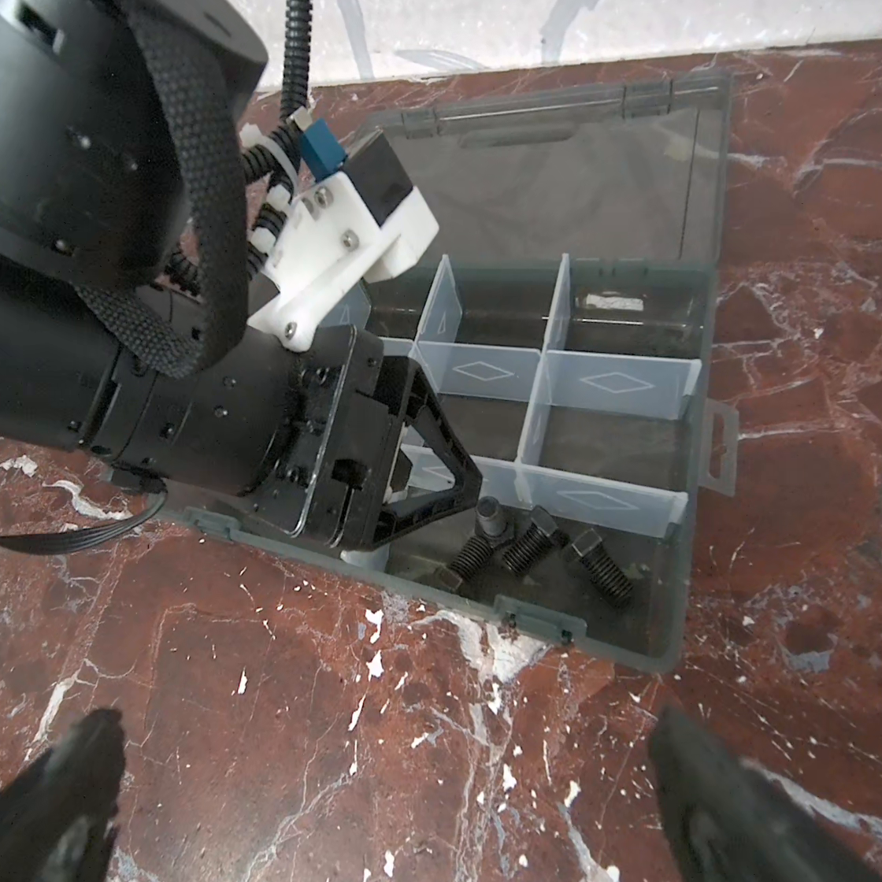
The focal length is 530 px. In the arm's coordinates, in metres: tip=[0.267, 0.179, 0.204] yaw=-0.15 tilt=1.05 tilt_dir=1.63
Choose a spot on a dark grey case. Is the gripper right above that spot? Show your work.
Dark grey case: at (679, 528)
Spot straight below the gripper: (516, 760)
Error right in the image: about 0.089 m
Error up in the image: about 0.083 m
Image right, in the arm's axes = (cos(yaw), sin(yaw)) = (cos(-0.15), sin(-0.15)) = (0.989, -0.149)
Image up, in the arm's axes = (-sin(yaw), cos(yaw)) = (0.149, 0.989)
Move = error right * image right + error up * image up = 0.089 * (0.989, -0.149) + 0.083 * (0.149, 0.989) = (0.100, 0.069) m
Target = tip + move = (0.267, 0.179) + (0.100, 0.069) = (0.367, 0.248) m
Length of the move = sqrt(0.100^2 + 0.069^2) = 0.121 m
Lined up (within 0.02 m)? 0.121 >= 0.02, so no
